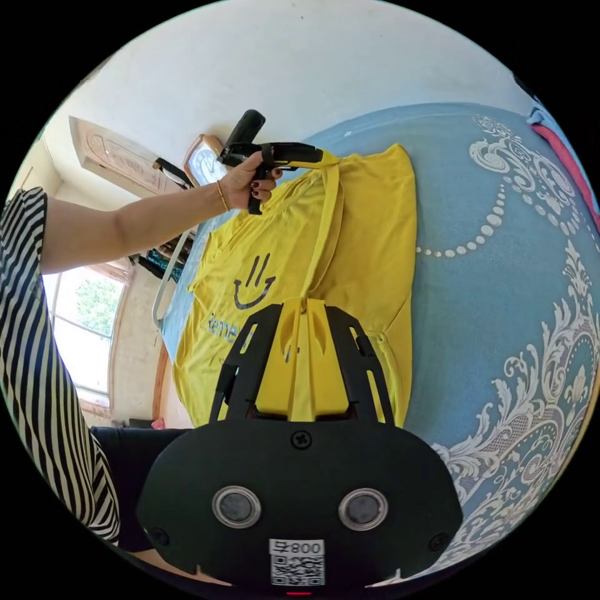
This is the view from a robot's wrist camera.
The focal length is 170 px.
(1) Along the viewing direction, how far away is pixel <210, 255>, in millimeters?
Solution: Approx. 566 millimeters
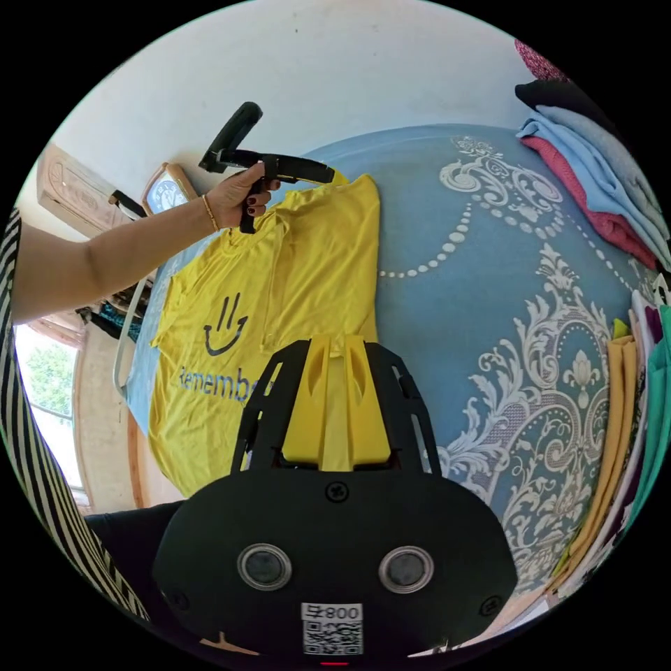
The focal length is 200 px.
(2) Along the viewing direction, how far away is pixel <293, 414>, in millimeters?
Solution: Approx. 71 millimeters
